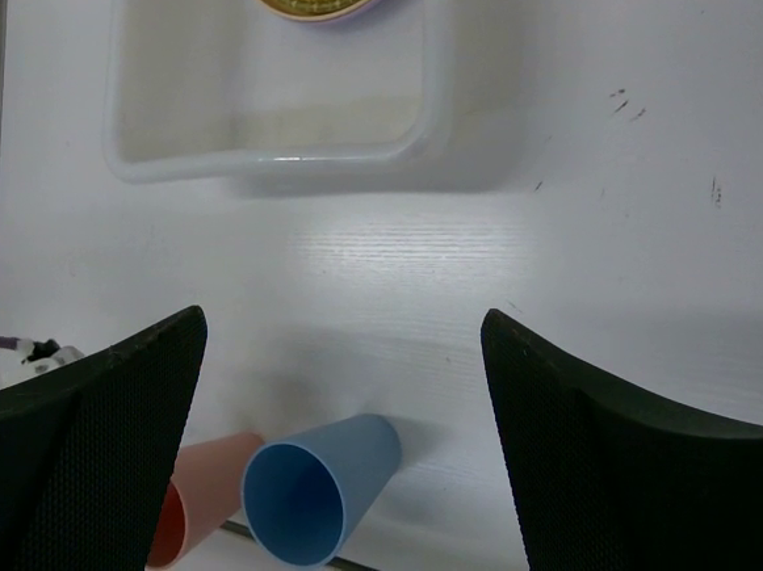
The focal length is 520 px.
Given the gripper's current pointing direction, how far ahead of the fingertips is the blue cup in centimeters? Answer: 4.4
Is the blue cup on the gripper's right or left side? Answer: left
